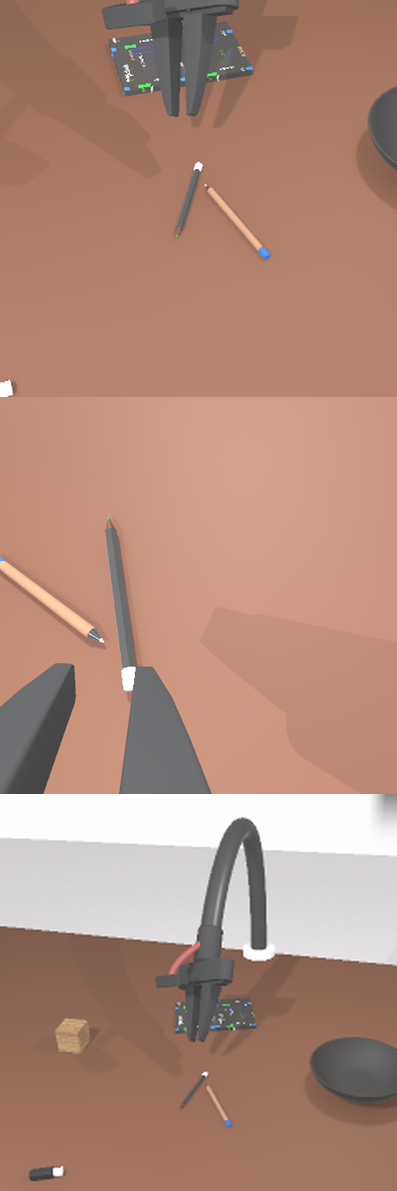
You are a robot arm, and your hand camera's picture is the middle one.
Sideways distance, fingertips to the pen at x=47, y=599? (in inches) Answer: The side-to-side move that centers the gripper on the pen at x=47, y=599 is 2.2 in left.
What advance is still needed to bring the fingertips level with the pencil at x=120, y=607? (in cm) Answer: In the gripper's forward direction, the gap from the tips to the pencil at x=120, y=607 measures 8.6 cm.
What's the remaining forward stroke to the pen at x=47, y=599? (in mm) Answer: For the fingertips to be even with the pen at x=47, y=599, the arm must advance 109 mm.
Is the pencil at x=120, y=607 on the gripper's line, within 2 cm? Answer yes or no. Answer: Yes
